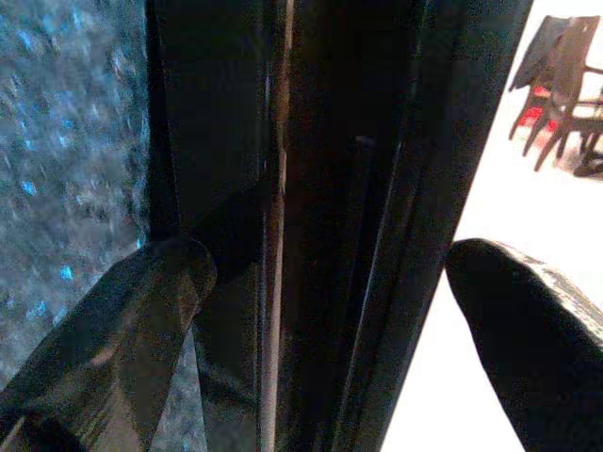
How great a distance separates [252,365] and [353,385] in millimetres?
38

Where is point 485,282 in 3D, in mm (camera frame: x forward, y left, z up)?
(86, -42, -14)

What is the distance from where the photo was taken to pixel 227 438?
0.521 feet

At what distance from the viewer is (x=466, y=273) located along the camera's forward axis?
0.303 ft

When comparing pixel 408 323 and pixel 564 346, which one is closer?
pixel 564 346

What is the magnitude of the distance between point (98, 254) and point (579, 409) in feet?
0.357

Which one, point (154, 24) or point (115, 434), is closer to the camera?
point (115, 434)

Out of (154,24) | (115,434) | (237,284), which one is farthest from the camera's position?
(237,284)

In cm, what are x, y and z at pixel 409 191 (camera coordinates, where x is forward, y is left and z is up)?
(9.6, -2.7, 0.8)

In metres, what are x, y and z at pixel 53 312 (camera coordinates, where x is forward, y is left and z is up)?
(0.100, 0.066, -0.024)

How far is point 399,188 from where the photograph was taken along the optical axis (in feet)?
0.315

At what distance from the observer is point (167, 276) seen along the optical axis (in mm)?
74

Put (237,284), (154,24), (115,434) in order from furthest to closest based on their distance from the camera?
(237,284), (154,24), (115,434)

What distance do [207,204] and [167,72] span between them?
32mm

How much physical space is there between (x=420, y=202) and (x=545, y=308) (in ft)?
0.125

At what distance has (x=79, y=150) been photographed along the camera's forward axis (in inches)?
3.57

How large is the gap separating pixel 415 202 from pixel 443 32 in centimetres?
3.9

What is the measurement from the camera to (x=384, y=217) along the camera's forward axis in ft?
0.332

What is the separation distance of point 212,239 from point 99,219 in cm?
2.9

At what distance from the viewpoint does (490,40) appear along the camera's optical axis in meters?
0.075

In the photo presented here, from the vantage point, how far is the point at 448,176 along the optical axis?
9.1cm

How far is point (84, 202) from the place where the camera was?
95 millimetres
